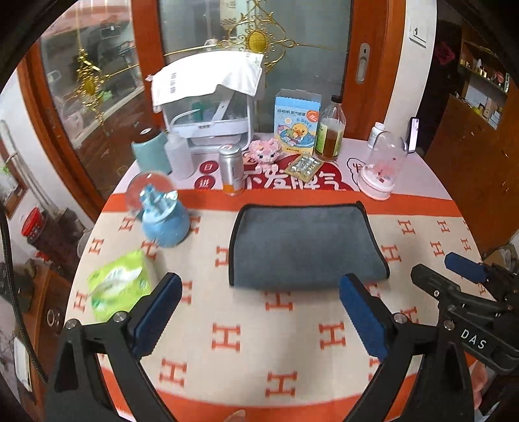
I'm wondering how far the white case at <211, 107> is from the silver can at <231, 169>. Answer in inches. 8.9 in.
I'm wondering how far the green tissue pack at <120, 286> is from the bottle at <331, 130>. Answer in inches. 23.0 in.
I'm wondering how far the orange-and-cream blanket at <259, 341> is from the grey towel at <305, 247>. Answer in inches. 7.4 in.
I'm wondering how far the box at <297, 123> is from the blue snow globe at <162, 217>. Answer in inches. 16.3 in.
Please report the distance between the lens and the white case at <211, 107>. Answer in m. 0.478 m.
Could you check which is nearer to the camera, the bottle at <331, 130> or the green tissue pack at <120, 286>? The green tissue pack.
